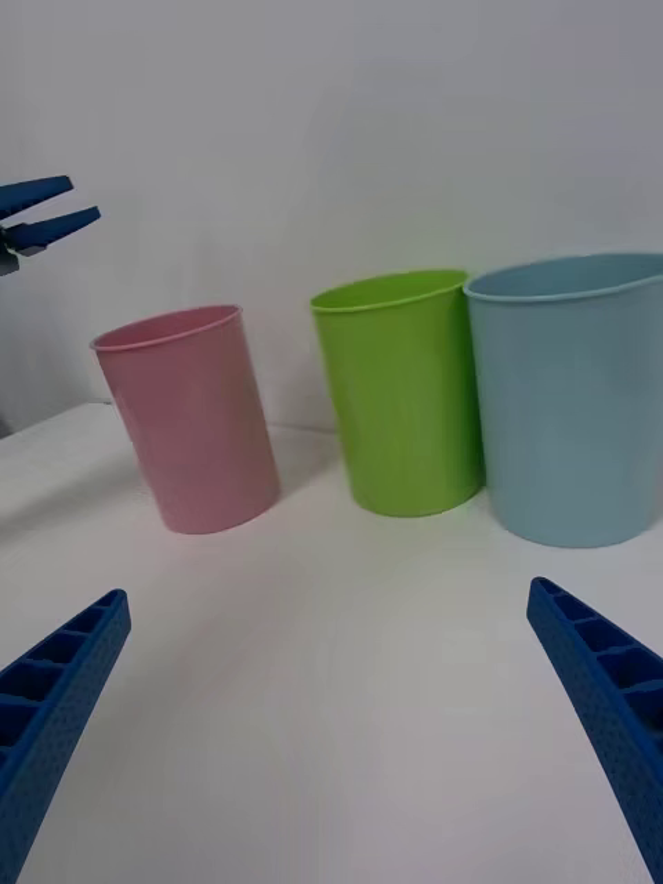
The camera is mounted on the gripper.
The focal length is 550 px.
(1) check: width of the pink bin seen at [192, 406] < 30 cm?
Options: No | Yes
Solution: Yes
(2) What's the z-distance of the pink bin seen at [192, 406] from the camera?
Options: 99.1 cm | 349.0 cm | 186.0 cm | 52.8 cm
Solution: 52.8 cm
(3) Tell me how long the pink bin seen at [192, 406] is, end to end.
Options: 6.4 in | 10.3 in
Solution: 10.3 in
